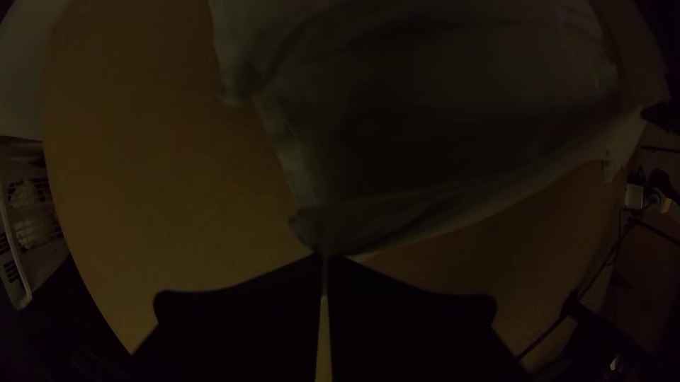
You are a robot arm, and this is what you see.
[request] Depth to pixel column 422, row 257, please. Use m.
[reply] 0.176 m
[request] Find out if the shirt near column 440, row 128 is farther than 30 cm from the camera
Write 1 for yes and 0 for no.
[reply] 0
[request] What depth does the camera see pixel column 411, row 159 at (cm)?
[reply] 14.7 cm
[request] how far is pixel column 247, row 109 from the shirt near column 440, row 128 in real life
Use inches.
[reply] 5.1 in
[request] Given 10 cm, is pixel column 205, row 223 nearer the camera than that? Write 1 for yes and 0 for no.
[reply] 0
